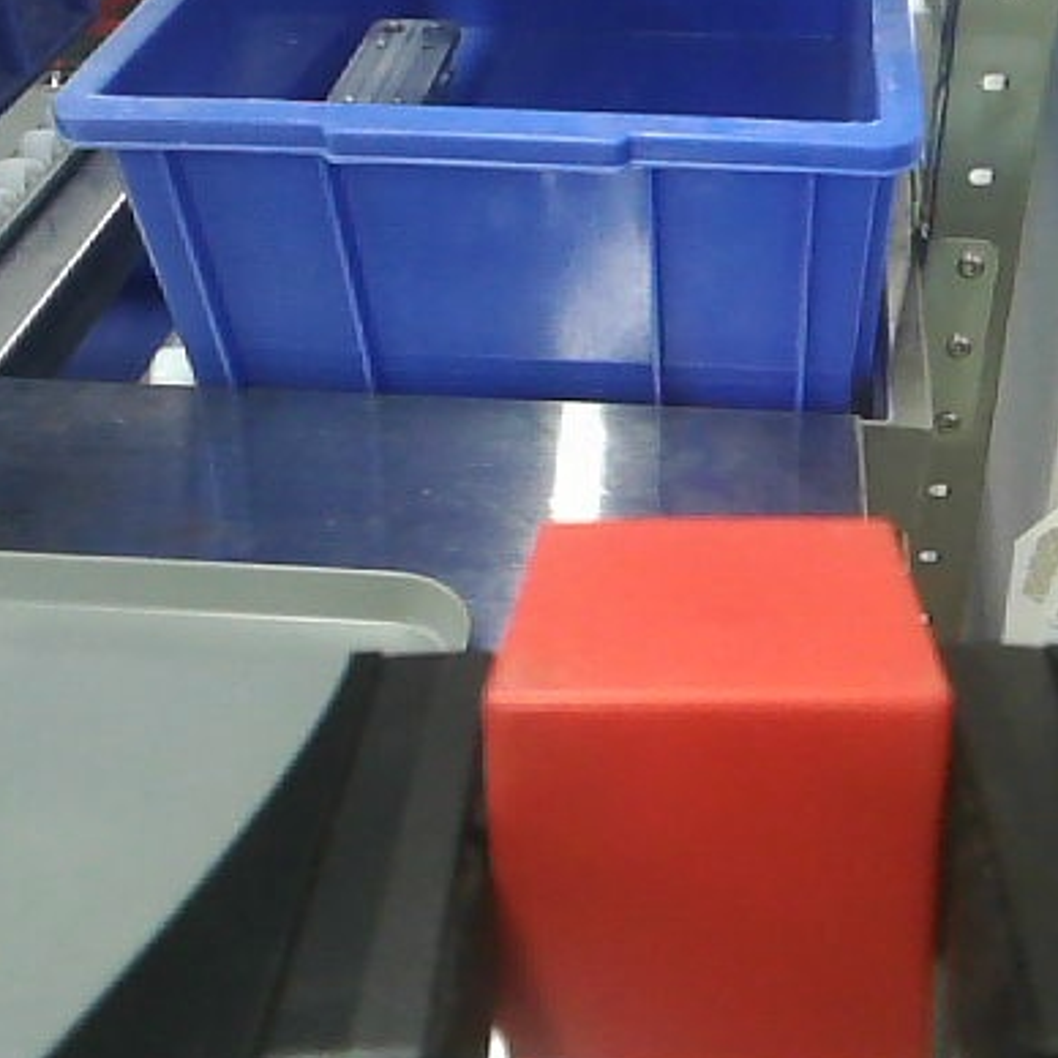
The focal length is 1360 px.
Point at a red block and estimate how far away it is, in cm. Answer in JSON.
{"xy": [718, 778], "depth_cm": 9.4}
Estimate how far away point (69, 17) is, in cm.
94.6
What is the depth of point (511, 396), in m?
0.625
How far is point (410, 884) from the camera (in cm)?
8.3
